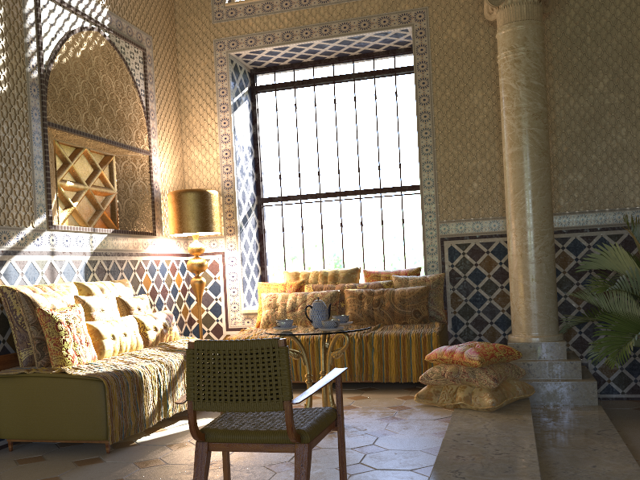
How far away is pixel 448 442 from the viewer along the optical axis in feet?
20.5

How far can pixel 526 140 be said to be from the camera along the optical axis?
9.02m

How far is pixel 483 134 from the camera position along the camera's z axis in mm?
10059

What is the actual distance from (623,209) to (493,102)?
2260 mm

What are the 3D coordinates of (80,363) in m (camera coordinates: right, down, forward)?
(-2.31, 1.19, 6.75)

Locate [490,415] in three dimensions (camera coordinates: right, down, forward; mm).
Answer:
(1754, 1801, 7286)

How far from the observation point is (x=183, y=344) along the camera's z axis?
28.3ft

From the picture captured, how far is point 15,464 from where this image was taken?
617 cm

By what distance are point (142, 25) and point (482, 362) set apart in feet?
21.8

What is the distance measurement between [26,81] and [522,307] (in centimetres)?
636

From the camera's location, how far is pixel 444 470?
539 centimetres

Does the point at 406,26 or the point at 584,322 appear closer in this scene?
the point at 584,322

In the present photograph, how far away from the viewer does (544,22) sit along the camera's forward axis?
989 centimetres

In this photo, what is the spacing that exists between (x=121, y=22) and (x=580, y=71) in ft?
20.3

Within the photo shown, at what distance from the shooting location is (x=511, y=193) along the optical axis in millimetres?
9127

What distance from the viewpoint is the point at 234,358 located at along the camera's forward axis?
13.5 feet

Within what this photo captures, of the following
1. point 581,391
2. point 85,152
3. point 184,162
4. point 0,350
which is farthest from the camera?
point 184,162

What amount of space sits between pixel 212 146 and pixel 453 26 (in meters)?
3.96

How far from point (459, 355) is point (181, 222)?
14.3 feet

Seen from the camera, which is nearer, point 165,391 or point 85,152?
point 165,391

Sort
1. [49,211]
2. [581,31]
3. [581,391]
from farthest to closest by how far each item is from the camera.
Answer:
[581,31], [581,391], [49,211]

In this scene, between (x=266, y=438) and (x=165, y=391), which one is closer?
(x=266, y=438)

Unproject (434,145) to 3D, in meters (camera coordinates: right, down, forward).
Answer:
(1.62, -1.33, 10.23)
